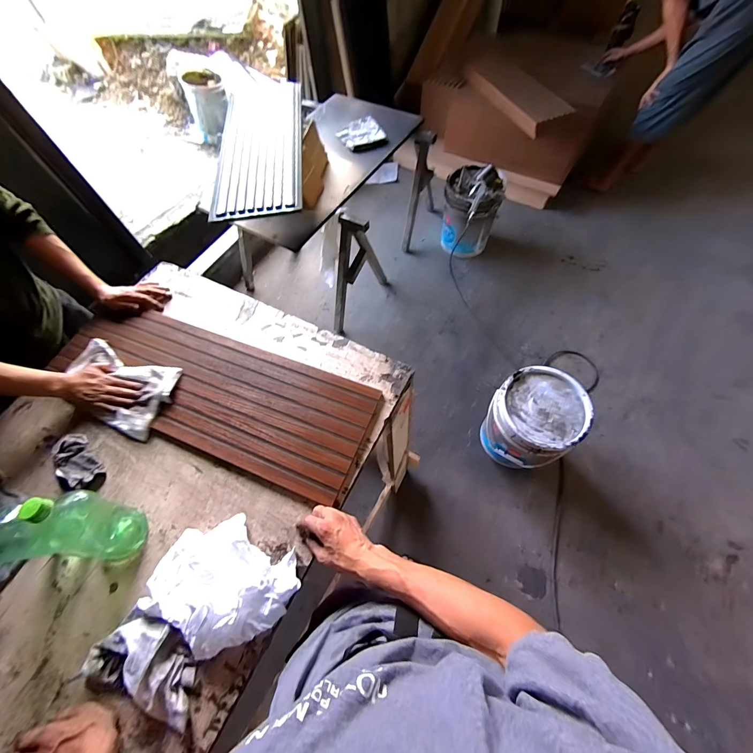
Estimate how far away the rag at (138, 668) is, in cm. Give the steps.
Edges: (84, 661), (189, 717)
Real size: about 17.8 cm
Size in the image = sqrt((189 - 84)^2 + (717 - 661)^2) = 119 px
Focal length: about 330 px
Distance from the camera = focal length * real size / size in the image = 330 * 17.8 / 119 = 49.4 cm
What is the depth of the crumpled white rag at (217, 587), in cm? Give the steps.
Edges: (294, 550), (197, 661)
Real size: about 23.8 cm
Size in the image = sqrt((294 - 197)^2 + (661 - 550)^2) = 147 px
Distance from the camera = focal length * real size / size in the image = 330 * 23.8 / 147 = 53.4 cm
